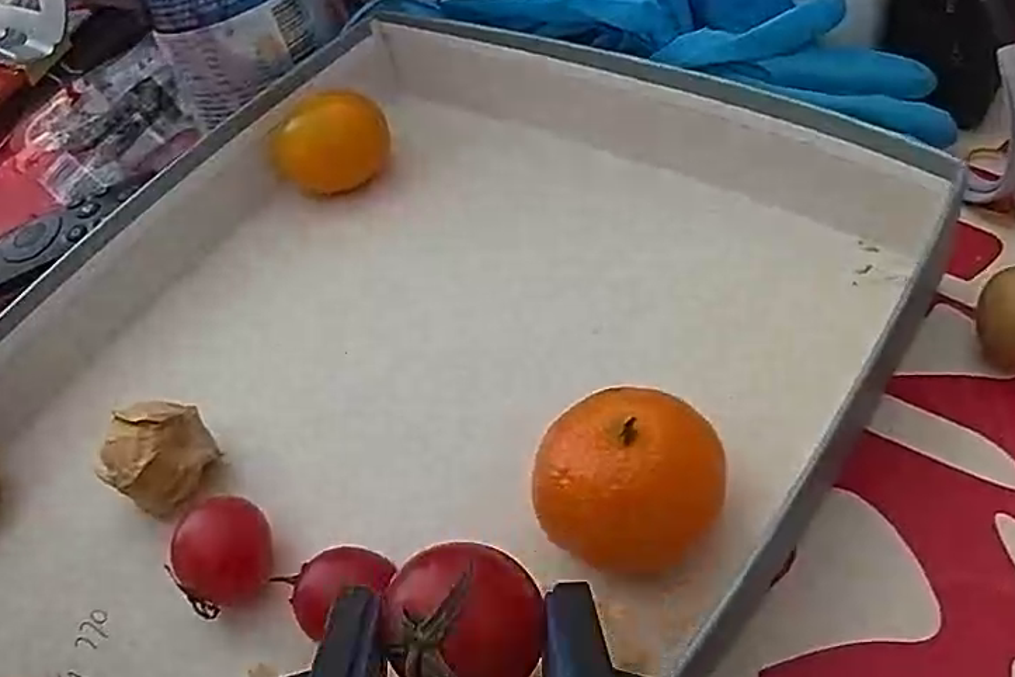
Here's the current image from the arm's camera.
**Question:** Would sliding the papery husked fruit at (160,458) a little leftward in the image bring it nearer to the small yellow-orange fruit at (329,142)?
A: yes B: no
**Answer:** B

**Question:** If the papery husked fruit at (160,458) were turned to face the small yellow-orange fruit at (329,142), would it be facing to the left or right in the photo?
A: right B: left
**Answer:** A

